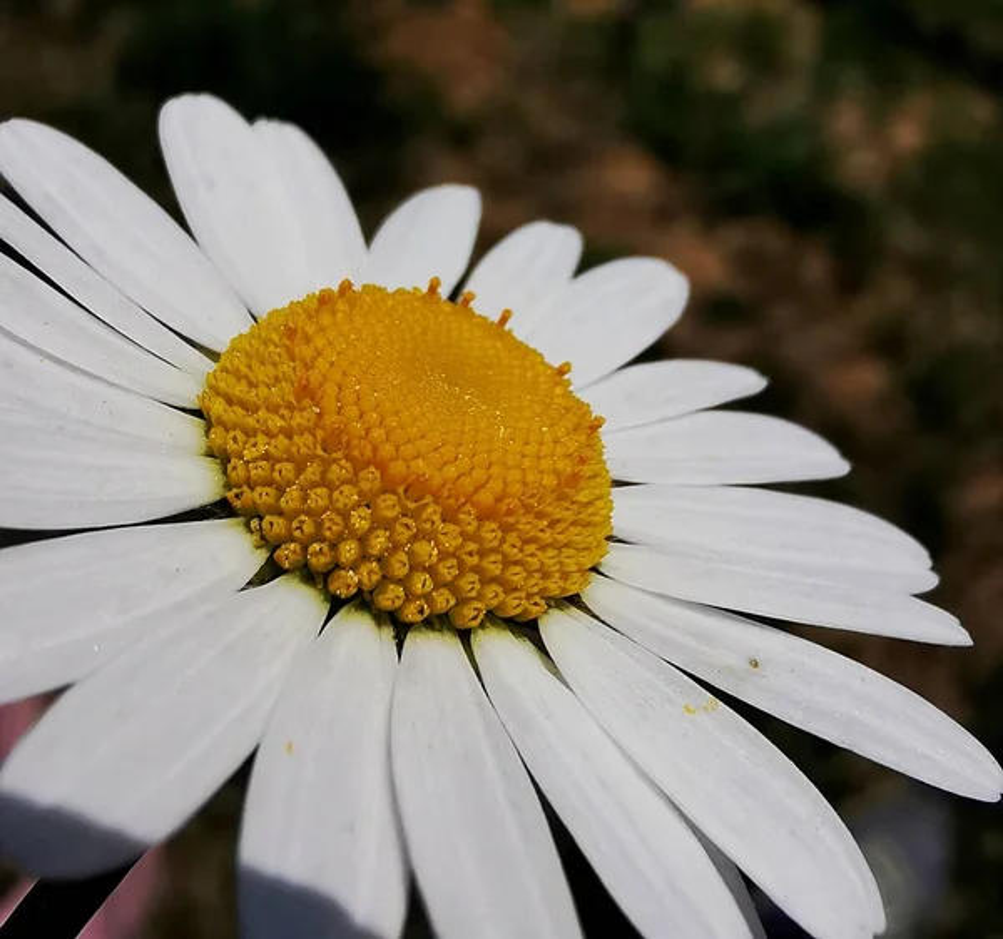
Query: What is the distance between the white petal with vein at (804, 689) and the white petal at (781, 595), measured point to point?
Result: around 0.5 centimetres
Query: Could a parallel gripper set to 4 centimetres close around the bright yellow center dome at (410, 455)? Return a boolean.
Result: true
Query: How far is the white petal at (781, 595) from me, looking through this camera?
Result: around 7.0 centimetres
